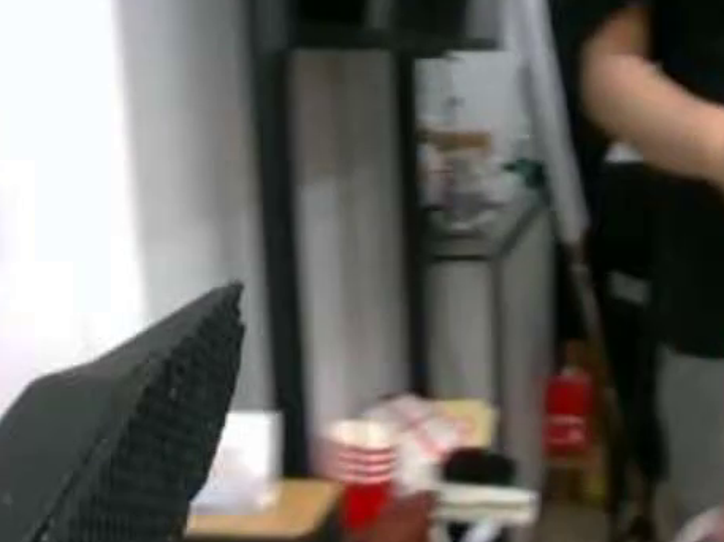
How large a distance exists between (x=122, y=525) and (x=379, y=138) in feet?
4.189

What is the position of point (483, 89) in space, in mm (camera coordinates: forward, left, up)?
(2444, -394, 435)

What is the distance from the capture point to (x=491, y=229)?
1875mm

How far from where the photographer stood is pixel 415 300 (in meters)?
1.442

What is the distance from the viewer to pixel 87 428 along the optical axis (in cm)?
8.9

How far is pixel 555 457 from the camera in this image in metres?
2.634

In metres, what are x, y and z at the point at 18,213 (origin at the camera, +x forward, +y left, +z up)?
(0.850, 0.343, 0.044)

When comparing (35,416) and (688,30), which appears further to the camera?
(688,30)

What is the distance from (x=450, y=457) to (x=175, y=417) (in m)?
1.202

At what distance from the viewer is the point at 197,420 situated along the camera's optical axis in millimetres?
108

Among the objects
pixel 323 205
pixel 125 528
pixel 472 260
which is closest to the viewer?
pixel 125 528

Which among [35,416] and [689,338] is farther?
[689,338]

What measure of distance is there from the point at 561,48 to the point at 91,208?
0.684m

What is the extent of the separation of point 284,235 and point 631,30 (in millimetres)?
456

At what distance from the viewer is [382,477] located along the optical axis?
114.7cm

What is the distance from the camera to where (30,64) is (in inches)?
32.09

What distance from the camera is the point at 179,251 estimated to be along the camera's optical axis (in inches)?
35.36

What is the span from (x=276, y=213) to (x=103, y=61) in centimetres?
22.0

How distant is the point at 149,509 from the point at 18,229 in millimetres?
824

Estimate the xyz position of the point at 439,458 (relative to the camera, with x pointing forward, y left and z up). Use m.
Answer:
(1.260, -0.130, -0.232)

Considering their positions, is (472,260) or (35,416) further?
(472,260)

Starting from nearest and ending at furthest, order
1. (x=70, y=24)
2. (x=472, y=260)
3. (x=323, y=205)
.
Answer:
(x=70, y=24)
(x=323, y=205)
(x=472, y=260)

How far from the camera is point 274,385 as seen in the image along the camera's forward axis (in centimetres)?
96.2
